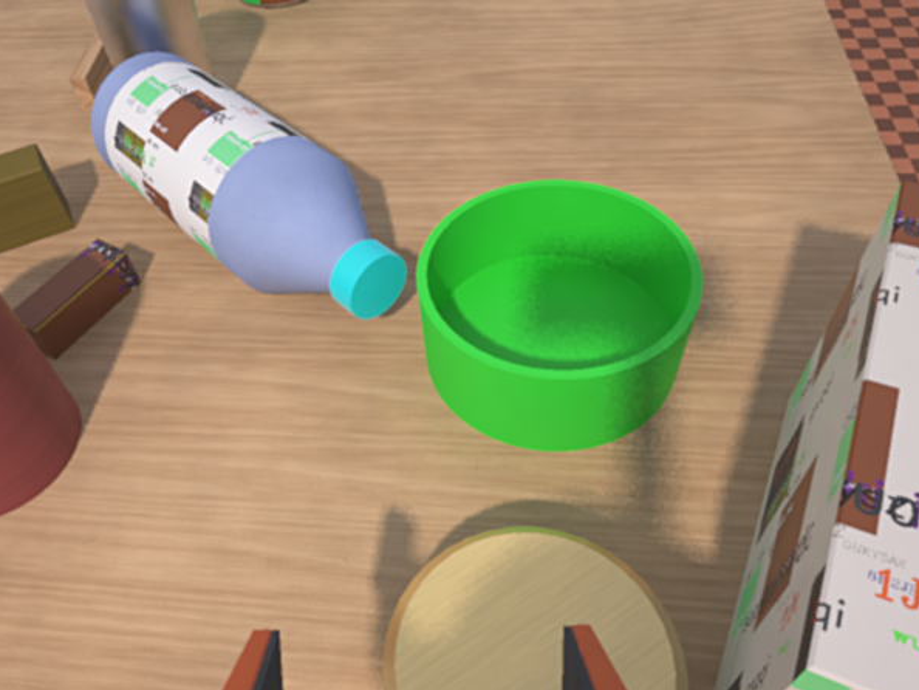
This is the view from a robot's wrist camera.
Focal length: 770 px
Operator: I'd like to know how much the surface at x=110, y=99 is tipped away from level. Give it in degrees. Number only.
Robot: 38
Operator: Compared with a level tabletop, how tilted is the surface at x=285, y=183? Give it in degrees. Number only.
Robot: 31
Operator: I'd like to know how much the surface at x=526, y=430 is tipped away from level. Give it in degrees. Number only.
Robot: 89
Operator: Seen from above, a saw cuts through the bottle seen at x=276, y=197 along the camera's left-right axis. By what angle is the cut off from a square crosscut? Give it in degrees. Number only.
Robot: 43
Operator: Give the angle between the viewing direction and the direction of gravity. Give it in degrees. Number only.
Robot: 40
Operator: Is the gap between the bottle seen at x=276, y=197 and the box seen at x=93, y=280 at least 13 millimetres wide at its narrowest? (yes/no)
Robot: Yes.
